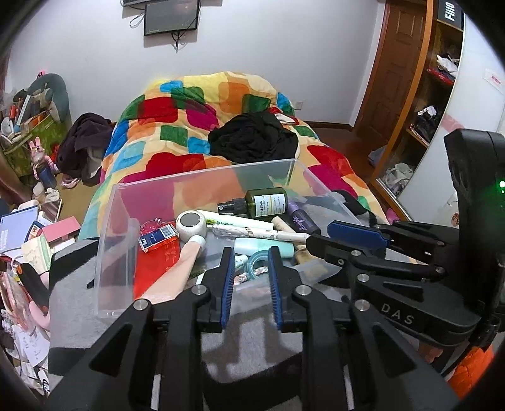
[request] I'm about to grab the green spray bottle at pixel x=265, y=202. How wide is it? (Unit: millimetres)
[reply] I'd put it at 38 millimetres.
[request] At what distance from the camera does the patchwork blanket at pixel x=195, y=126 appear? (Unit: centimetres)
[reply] Depth: 66.2 centimetres.
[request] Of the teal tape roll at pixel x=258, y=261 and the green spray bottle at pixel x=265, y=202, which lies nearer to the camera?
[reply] The teal tape roll is in front.
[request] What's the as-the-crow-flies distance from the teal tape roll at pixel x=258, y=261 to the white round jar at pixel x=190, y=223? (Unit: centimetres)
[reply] My estimate is 9.4 centimetres.
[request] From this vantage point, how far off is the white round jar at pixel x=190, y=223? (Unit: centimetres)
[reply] 23.0 centimetres or so.
